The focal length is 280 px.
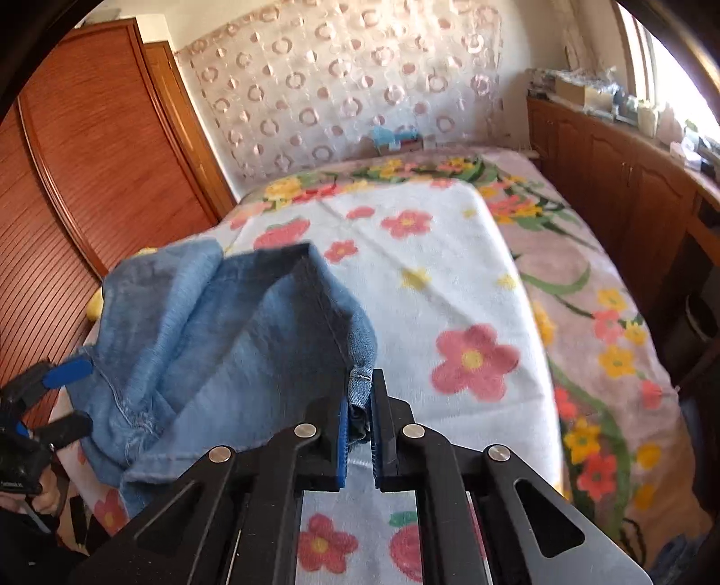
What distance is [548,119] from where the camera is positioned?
1.148 meters

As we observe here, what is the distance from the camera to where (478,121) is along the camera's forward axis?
155.0 cm

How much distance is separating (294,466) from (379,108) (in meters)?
2.163

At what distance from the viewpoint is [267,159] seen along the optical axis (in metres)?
2.008

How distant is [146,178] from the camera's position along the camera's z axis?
871 mm

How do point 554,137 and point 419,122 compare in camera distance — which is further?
point 419,122

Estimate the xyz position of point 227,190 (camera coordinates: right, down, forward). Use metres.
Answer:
(-1.148, -1.036, 2.128)

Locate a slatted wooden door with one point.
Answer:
(81,189)

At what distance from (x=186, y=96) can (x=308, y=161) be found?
1.268 m

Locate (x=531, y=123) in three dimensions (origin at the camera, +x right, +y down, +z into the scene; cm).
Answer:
(126.7, -134.3, 139.9)

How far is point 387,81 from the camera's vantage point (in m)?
1.465

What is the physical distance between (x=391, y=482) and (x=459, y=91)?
217.4 centimetres

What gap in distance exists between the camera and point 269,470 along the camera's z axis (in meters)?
0.060

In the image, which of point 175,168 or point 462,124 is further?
point 462,124

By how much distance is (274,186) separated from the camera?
4.824ft

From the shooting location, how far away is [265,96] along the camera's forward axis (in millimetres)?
1580

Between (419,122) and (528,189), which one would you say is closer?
(528,189)

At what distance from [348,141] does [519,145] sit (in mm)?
1332
